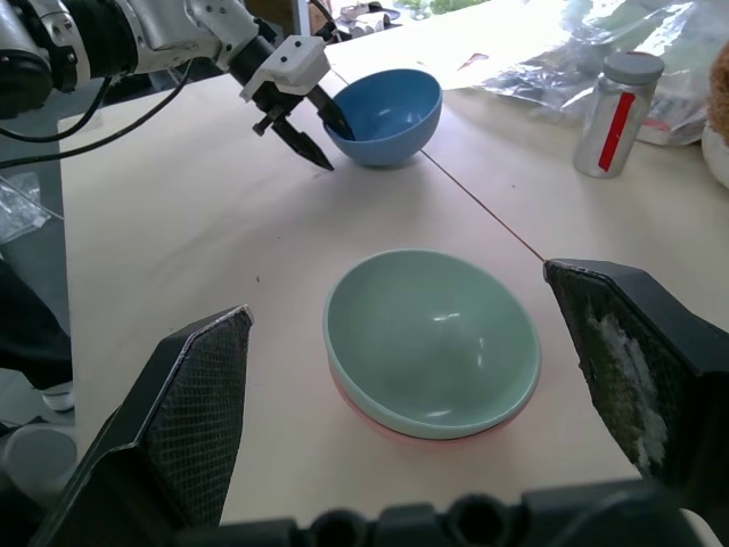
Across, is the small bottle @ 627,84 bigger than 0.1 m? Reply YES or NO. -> NO
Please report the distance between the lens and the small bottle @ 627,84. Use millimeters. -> Around 393 mm.
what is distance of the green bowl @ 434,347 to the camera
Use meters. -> That's 0.314 m.
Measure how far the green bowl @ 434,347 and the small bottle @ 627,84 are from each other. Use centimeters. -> Somewhere around 29.7 cm.
